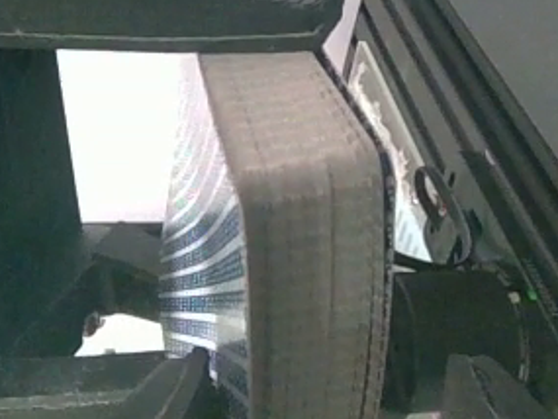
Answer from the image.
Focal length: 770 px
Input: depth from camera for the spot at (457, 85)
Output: 42.8 centimetres.
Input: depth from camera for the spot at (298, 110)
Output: 8.6 centimetres.
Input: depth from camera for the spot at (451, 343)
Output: 32.7 centimetres.
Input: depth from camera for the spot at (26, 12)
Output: 10.0 centimetres.
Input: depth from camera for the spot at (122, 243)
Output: 18.0 centimetres.
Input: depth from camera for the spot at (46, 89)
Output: 16.1 centimetres.
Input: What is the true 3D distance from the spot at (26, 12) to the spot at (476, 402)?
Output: 7.3 centimetres.
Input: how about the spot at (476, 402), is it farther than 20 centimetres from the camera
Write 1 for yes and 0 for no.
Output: 0
